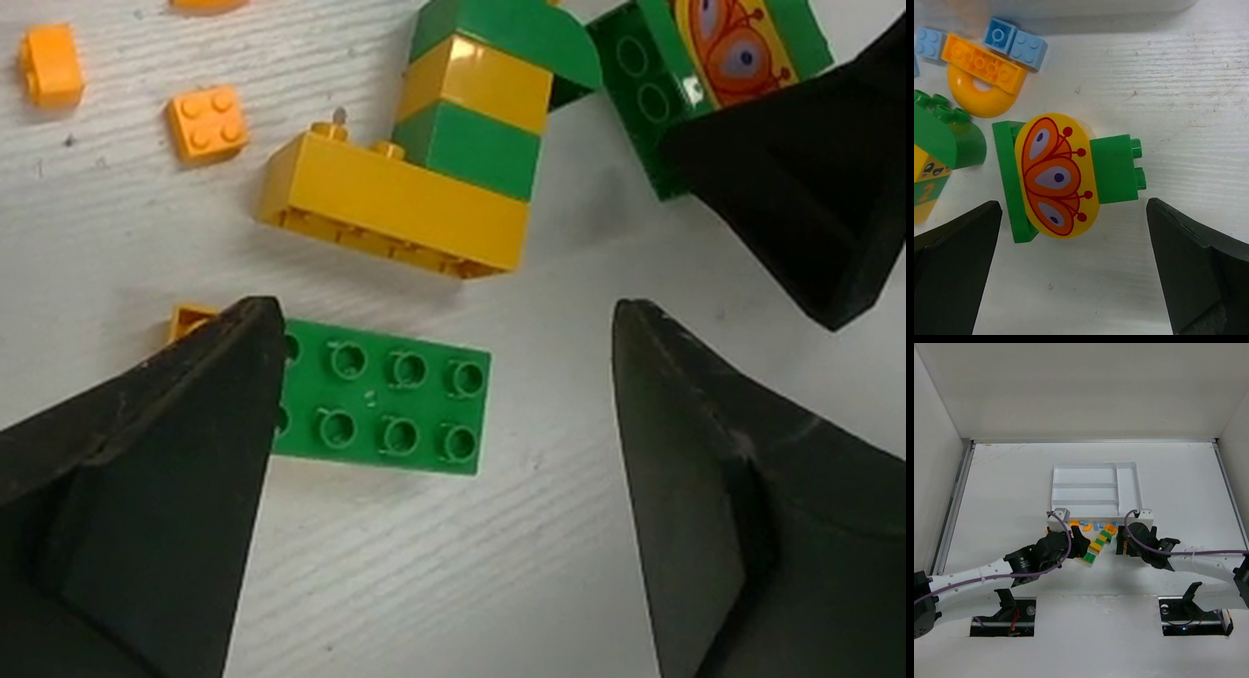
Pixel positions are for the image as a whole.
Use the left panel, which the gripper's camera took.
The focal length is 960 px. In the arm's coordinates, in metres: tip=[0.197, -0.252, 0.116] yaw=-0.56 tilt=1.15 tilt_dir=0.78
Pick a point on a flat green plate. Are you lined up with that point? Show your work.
Flat green plate: pixel (383, 402)
Going straight down, the gripper lands at: (305, 349)
Error right in the image ≈ 0.020 m
Error up in the image ≈ -0.012 m
Image right, in the arm's axes = (cos(yaw), sin(yaw)) = (cos(-0.56), sin(-0.56)) = (0.847, -0.531)
Image up, in the arm's axes = (-sin(yaw), cos(yaw)) = (0.531, 0.847)
Move = error right × image right + error up × image up = 0.020 × (0.847, -0.531) + (-0.012) × (0.531, 0.847) = (0.011, -0.021) m
New position = tip + move = (0.197, -0.252) + (0.011, -0.021) = (0.208, -0.273) m
Distance to move = √(0.011² + (-0.021)²) = 0.024 m
Lined up (within 0.02 m)? 0.024 ≥ 0.02, so no
